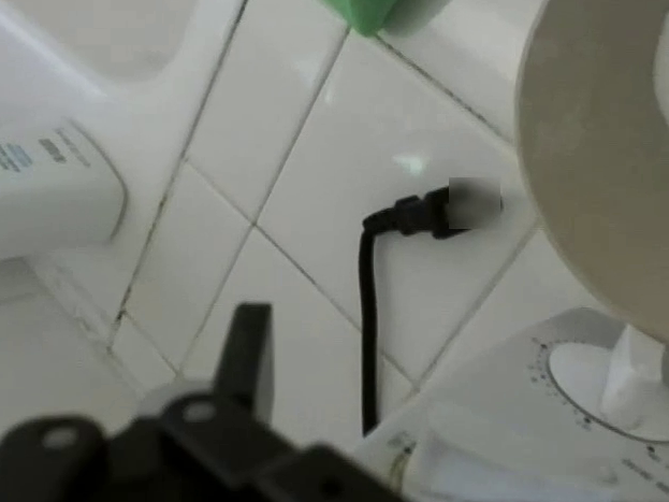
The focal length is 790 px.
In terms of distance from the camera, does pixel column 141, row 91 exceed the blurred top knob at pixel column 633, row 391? yep
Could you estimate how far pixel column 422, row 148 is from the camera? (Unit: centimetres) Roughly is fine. 32
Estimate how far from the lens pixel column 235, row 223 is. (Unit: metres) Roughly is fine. 0.39
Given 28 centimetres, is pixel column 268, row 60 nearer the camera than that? nope
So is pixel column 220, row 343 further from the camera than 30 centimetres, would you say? yep
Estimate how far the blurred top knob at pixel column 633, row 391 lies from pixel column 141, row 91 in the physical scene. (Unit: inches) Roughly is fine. 12
